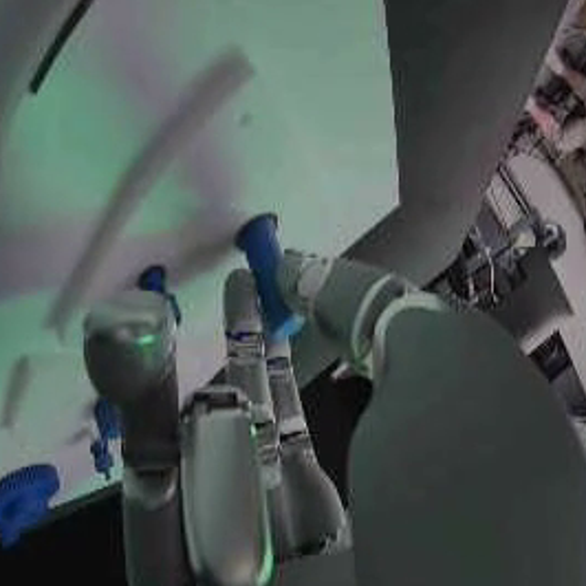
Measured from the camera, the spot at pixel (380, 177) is 179mm away.
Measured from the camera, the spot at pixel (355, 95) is 119mm away.
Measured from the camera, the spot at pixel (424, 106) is 149mm away.
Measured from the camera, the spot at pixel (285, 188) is 138mm away.
